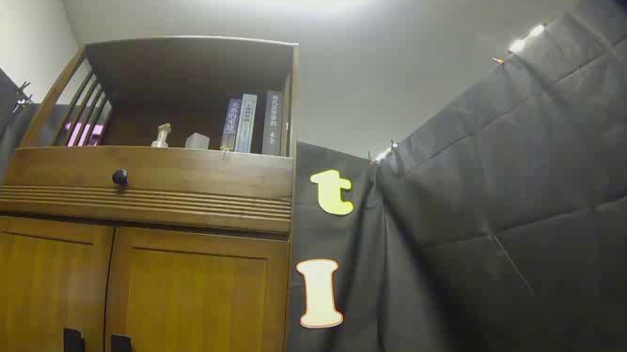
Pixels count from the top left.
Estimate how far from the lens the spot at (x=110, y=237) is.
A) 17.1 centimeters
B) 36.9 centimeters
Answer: B
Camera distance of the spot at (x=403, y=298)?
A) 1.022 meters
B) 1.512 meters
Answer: A
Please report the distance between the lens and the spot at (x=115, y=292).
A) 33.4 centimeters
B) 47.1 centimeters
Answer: A
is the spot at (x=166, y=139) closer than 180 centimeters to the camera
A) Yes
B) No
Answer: A
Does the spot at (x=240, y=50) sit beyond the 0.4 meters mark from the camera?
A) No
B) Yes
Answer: B
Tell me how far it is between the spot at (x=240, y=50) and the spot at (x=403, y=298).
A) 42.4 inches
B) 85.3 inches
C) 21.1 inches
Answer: A
